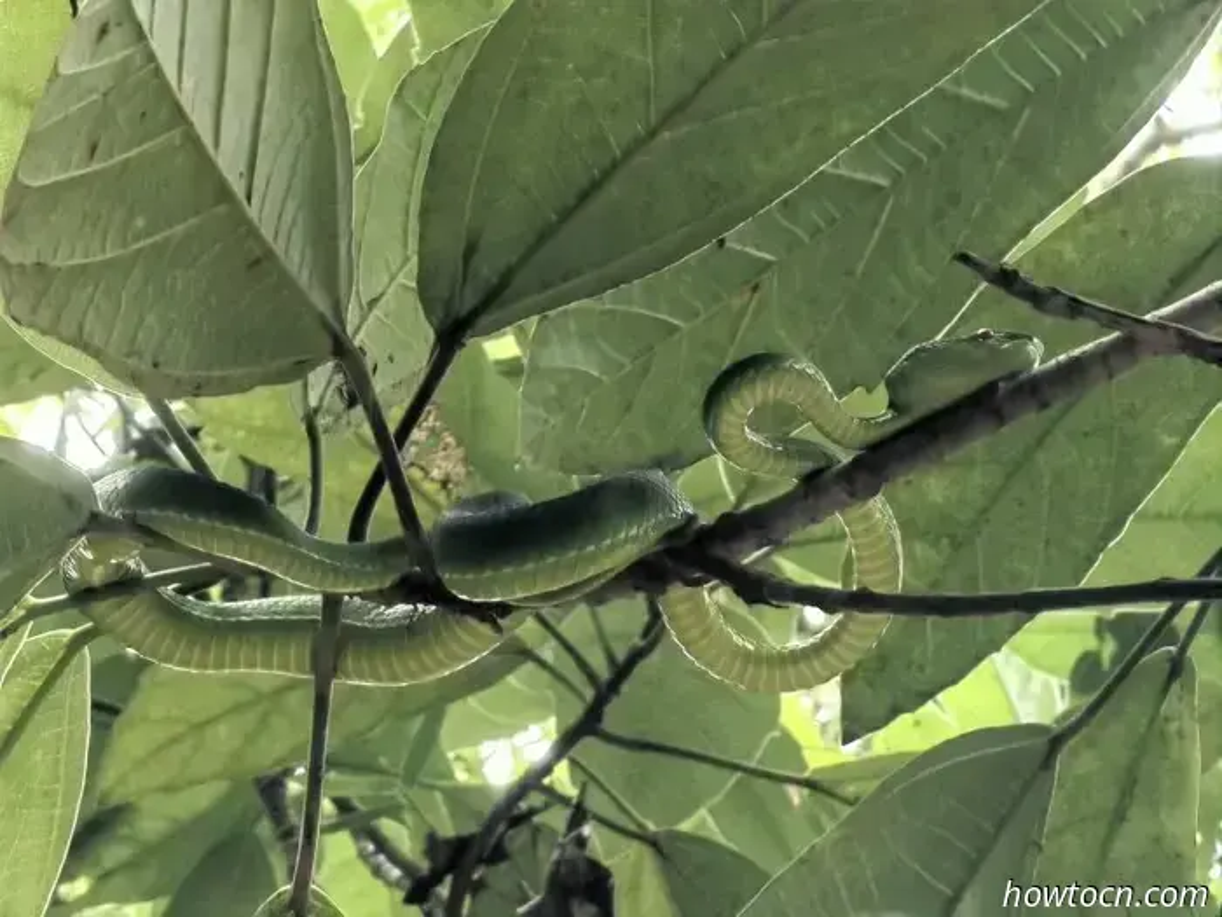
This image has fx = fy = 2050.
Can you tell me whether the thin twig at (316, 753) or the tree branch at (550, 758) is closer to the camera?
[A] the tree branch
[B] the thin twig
B
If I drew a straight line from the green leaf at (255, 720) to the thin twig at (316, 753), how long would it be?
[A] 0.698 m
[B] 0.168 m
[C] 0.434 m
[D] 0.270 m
B
